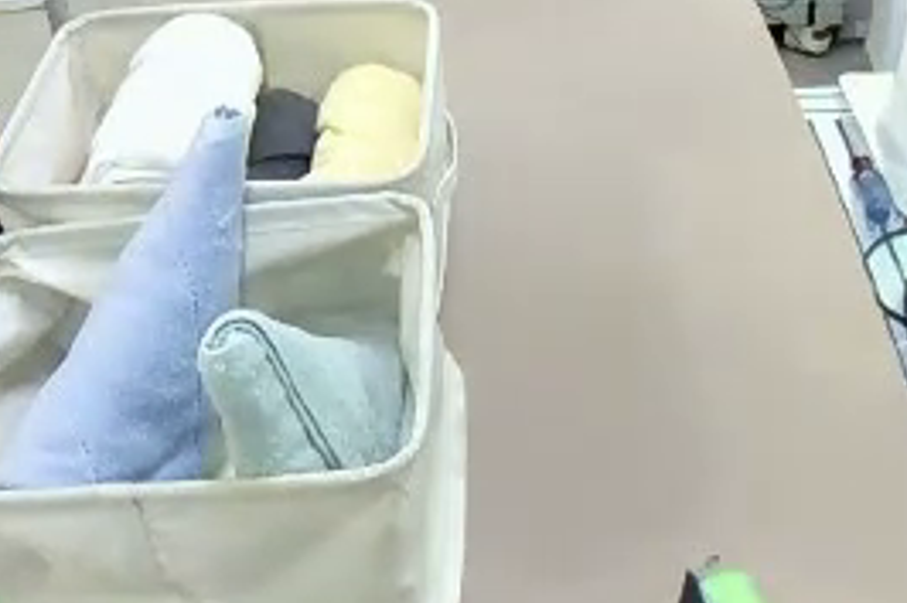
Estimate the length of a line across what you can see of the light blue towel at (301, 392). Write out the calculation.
Real size ≈ 6.4 cm
Edge pixels: (301, 332), (301, 471)
Size in the image = 471 - 332 = 139 px
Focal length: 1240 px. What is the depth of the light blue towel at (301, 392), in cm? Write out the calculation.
Depth = focal length × real size / size in the image = 1240 × 6.4 / 139 = 57.1 cm
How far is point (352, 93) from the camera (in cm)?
85.9
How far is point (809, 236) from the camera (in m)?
0.83
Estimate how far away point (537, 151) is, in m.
0.94
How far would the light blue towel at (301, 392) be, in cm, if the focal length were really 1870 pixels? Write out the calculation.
Depth = focal length × real size / size in the image = 1870 × 6.4 / 139 = 86.1 cm
